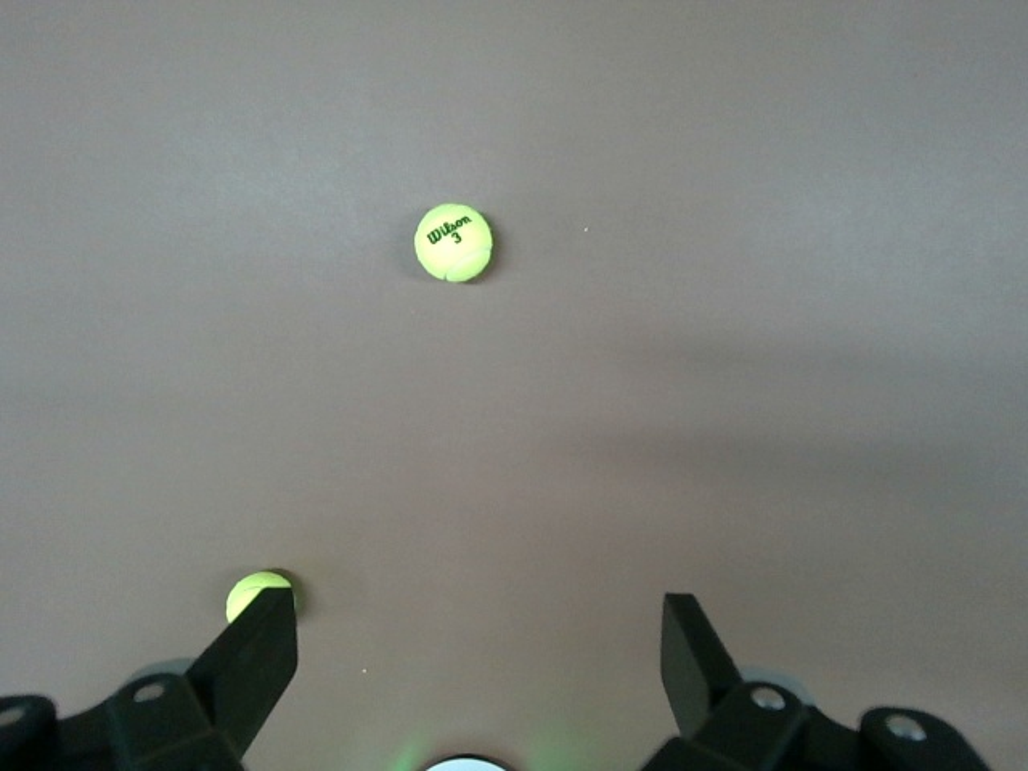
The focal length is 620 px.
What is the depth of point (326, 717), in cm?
71.2
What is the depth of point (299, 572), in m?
0.674
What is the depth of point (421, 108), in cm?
57.3
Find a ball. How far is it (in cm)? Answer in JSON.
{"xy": [453, 241], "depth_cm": 54.1}
